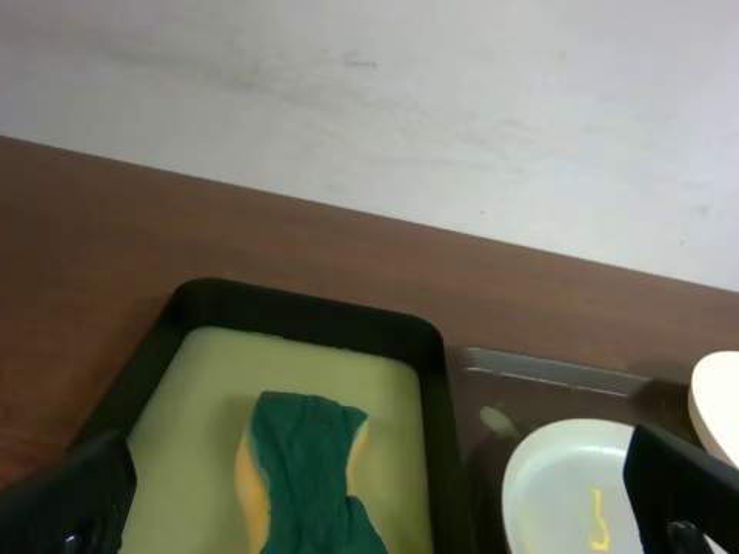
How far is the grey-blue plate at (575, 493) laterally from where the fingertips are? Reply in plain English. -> Something like 0.121 metres to the right.
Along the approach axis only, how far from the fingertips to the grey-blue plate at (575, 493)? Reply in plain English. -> 0.150 metres ahead.
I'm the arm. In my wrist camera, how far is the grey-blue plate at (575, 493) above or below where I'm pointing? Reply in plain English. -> Nudge it 0.186 metres down.
